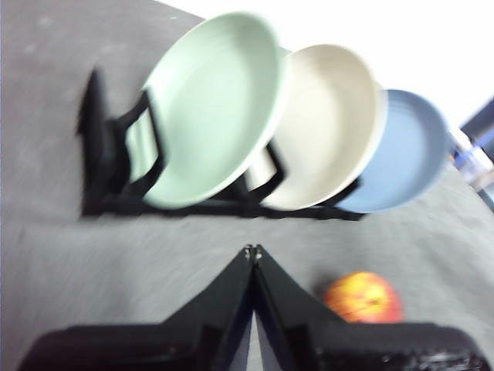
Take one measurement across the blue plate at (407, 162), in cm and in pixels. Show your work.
Actual span ~ 17.3 cm
Edges: (379, 211), (427, 102)
Apparent span = sqrt((427 - 379)**2 + (211 - 102)**2) = 119 px
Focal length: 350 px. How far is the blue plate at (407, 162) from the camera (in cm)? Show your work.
Depth = focal length * actual span / apparent span = 350 * 17.3 / 119 = 50.9 cm
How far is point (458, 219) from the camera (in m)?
0.732
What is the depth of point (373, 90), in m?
0.360
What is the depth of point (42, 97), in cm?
38.4
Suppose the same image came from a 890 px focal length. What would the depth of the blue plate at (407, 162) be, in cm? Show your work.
Depth = focal length * actual span / apparent span = 890 * 17.3 / 119 = 129.4 cm
